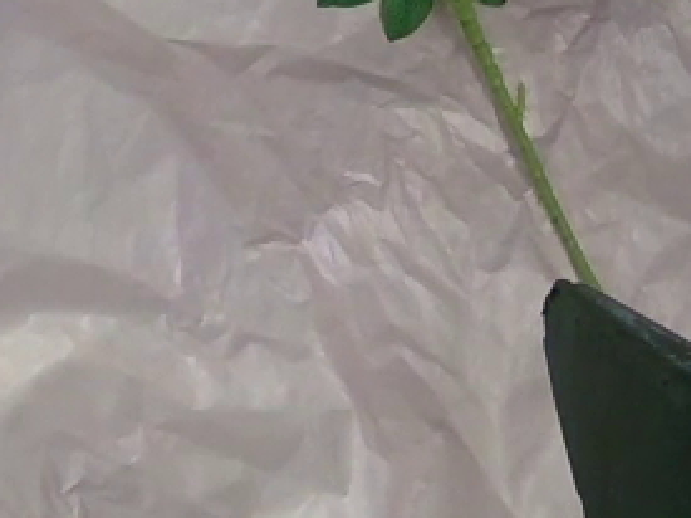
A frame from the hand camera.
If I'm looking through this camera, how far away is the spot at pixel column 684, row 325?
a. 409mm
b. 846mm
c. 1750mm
a
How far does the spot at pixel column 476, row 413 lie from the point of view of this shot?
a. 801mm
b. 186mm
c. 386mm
c
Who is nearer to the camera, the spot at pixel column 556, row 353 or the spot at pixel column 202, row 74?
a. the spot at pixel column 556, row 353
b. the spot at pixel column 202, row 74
a
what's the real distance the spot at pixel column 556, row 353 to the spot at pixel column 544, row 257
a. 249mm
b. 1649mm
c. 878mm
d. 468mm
a
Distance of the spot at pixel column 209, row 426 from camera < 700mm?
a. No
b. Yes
b
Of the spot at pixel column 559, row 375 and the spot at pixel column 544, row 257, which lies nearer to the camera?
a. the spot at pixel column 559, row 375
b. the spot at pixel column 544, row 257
a
